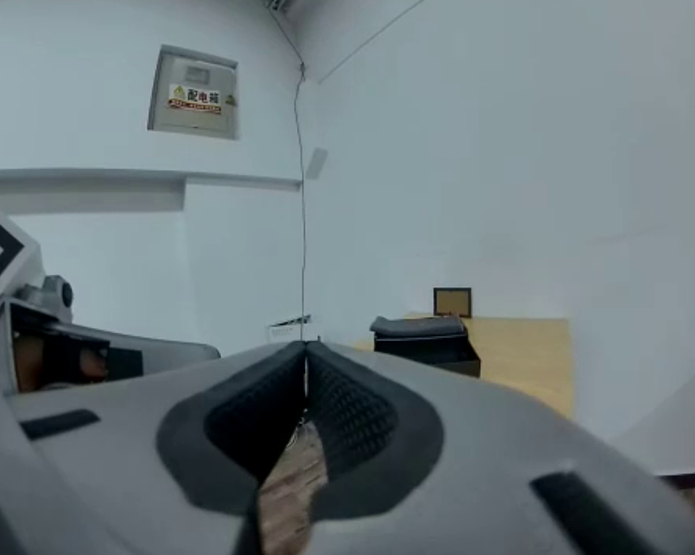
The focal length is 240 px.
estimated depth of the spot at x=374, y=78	0.921 m.
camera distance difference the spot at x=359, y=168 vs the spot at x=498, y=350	0.504 m.
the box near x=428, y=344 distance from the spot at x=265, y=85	1.527 m.
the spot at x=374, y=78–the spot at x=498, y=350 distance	1.234 m.
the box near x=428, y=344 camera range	0.624 m.
